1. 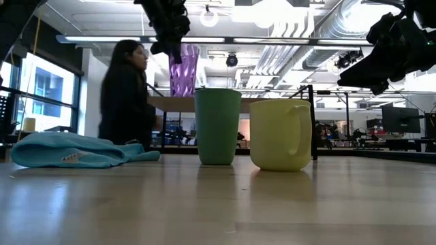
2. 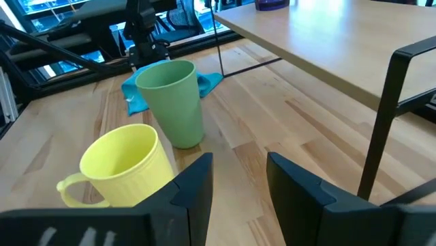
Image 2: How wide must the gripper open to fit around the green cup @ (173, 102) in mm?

around 74 mm

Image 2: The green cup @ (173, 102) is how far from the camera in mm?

around 295 mm

